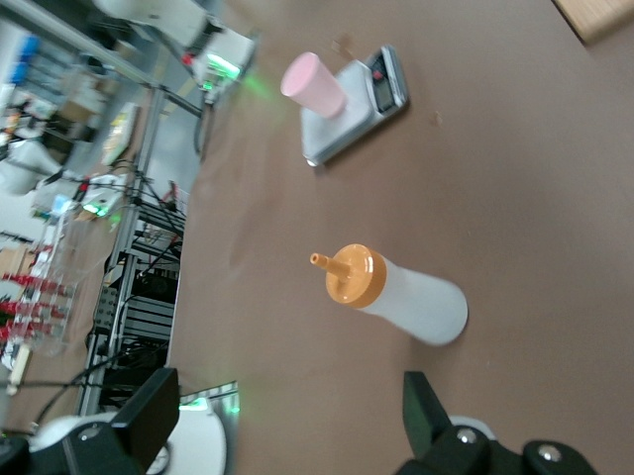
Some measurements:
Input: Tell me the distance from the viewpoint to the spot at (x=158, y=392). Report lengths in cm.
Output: That's 13.1 cm.
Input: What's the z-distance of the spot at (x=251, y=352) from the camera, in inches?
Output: Roughly 25.3 in.
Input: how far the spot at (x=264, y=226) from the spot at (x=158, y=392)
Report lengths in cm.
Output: Roughly 62.2 cm.
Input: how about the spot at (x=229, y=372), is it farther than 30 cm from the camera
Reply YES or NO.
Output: YES
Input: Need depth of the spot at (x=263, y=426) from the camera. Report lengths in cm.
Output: Somewhere near 56.4 cm.
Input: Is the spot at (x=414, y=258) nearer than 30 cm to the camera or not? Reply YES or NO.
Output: NO
